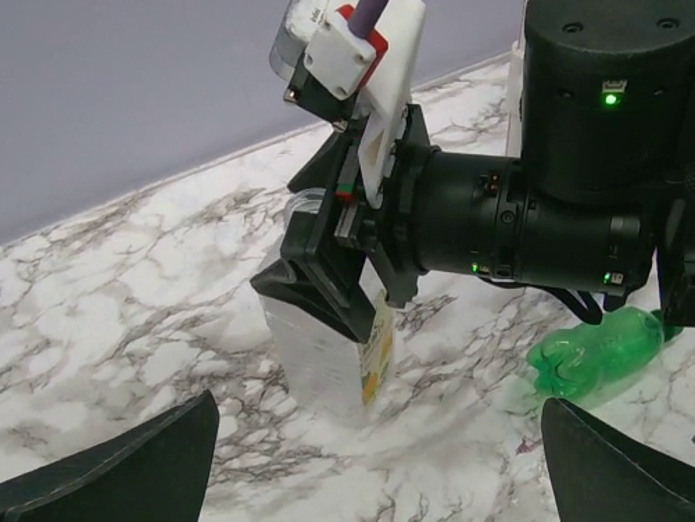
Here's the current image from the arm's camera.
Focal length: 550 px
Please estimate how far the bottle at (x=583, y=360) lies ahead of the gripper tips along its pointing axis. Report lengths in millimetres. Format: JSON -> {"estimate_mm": 193}
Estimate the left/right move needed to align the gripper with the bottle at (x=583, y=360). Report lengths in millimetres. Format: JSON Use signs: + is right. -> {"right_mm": 154}
